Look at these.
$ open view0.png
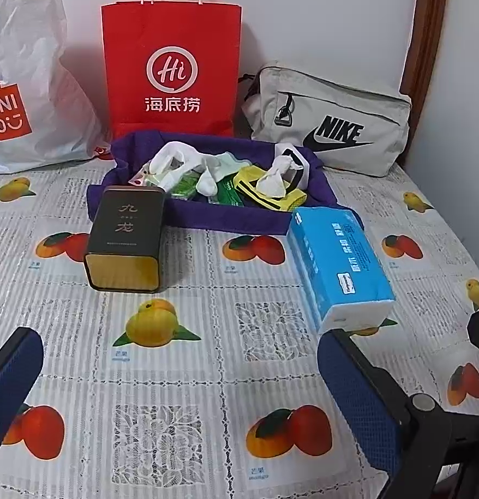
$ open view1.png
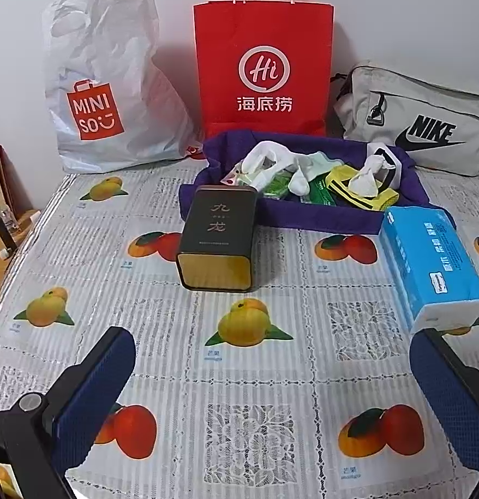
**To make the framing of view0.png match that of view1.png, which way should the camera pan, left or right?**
Left.

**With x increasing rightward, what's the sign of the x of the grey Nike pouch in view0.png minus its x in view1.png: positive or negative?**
Negative.

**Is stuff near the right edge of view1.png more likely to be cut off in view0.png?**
No.

